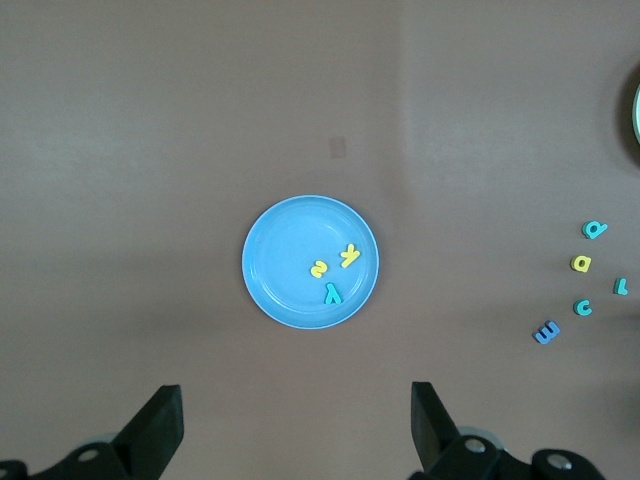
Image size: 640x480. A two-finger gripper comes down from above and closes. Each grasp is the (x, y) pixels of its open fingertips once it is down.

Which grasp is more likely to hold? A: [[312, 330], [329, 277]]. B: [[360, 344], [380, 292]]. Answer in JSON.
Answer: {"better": "A", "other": "misses"}

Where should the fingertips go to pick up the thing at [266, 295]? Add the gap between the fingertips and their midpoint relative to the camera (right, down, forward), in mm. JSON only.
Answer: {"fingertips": [[325, 276], [330, 328]], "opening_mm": 84, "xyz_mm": [8, 89, 592]}

